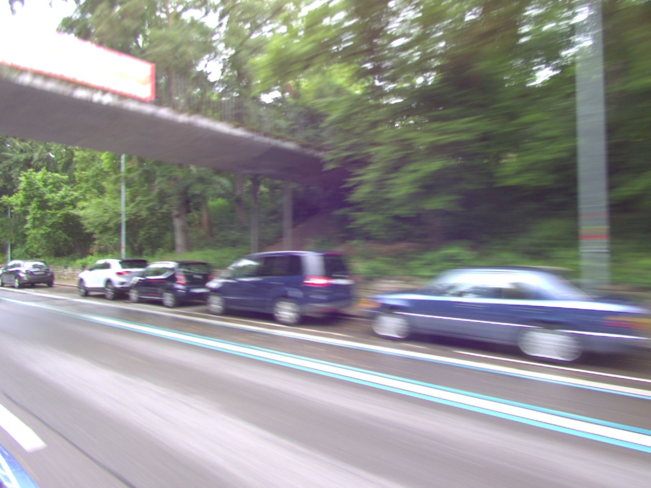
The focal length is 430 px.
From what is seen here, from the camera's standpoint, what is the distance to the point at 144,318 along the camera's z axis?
11629 millimetres

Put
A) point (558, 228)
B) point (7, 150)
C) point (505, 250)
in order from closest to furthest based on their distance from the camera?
1. point (558, 228)
2. point (505, 250)
3. point (7, 150)

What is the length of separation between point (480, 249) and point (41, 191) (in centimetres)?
2869

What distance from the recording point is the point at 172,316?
11.9m

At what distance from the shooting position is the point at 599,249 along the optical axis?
1021 centimetres

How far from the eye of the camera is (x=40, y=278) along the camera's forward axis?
23.6 metres

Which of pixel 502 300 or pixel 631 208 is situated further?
pixel 631 208

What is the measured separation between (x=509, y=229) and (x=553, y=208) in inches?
86.2

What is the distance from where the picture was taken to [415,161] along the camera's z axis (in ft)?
40.6

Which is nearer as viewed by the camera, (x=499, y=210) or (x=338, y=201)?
(x=499, y=210)

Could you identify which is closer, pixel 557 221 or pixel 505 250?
pixel 505 250

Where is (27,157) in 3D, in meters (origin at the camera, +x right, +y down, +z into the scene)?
(-24.07, -6.78, 35.69)

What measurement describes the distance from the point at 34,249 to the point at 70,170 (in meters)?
7.96

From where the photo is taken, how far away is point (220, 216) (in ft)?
101

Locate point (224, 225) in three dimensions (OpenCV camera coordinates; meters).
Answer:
(-6.53, -1.18, 28.27)

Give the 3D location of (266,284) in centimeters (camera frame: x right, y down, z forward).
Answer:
(-141, 95, 1046)

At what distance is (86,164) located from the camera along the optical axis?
96.8 feet

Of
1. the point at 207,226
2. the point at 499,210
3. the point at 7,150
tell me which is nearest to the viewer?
the point at 499,210

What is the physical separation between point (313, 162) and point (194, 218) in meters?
19.1

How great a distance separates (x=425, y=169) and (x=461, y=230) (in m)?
3.81

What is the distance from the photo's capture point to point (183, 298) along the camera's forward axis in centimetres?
1353

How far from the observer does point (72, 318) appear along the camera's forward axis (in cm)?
1135

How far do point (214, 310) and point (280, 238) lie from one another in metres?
9.38
